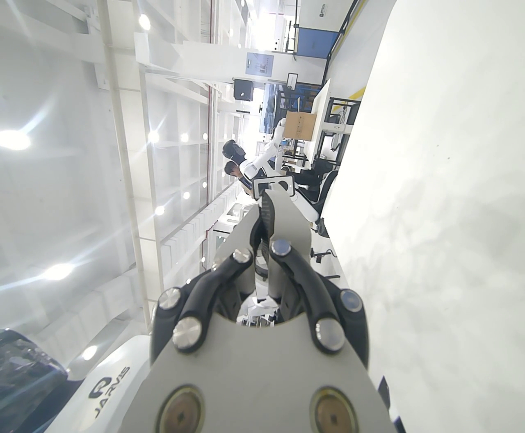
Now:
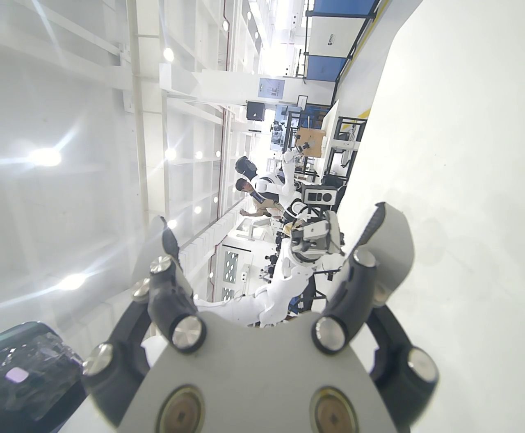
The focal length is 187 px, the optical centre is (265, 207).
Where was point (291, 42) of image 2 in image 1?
[280, 13]
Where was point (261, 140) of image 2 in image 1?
[250, 122]
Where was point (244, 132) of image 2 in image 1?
[232, 113]
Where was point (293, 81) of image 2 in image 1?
[283, 57]
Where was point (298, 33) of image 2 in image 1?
[288, 2]
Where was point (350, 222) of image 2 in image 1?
[339, 212]
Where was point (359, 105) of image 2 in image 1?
[351, 85]
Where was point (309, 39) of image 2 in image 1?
[299, 9]
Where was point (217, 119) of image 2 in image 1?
[202, 98]
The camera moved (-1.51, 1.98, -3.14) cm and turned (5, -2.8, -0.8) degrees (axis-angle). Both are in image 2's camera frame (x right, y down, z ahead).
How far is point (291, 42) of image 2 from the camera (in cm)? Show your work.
Match in image 1: (280, 13)
Lens distortion: small
Without the rotation = (280, 13) rotated by (-5, 2.8, 0.8) degrees = (290, 44)
Shift in y = 44 - 42 = 2 px, too small to triangulate
Depth by eye ~ 460.0 cm
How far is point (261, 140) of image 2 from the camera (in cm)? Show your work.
Match in image 1: (250, 122)
Lens distortion: small
Without the rotation = (250, 122) rotated by (-5, 2.8, 0.8) degrees = (261, 141)
Shift in y = 141 - 140 = 1 px, too small to triangulate
Depth by eye ~ 554.9 cm
